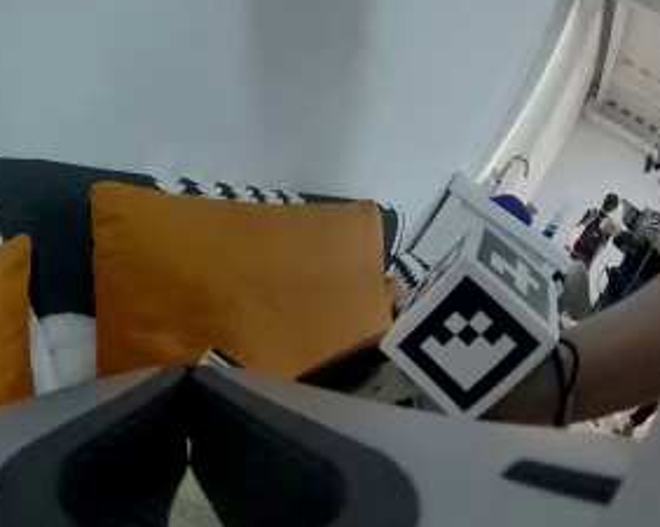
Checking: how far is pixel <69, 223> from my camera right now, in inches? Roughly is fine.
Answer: approximately 11 in
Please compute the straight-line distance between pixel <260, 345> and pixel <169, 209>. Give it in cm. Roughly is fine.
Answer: approximately 19 cm
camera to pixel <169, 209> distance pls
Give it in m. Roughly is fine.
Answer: approximately 0.31 m
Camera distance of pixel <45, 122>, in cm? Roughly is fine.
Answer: approximately 25 cm
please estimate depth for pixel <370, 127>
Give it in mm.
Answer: approximately 720 mm
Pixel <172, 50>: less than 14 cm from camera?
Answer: nope
